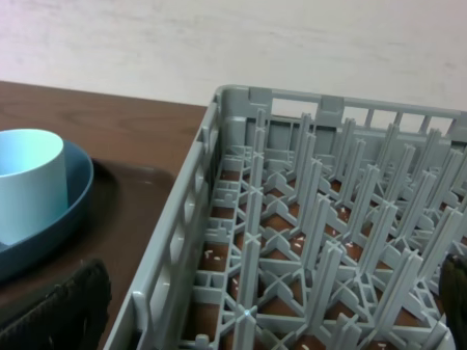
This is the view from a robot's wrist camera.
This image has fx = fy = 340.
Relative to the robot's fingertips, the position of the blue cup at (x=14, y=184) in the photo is higher.
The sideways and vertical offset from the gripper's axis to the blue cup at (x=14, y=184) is 18.7 centimeters left and 4.6 centimeters down.
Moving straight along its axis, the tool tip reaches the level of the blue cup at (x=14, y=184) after 14.3 centimeters.
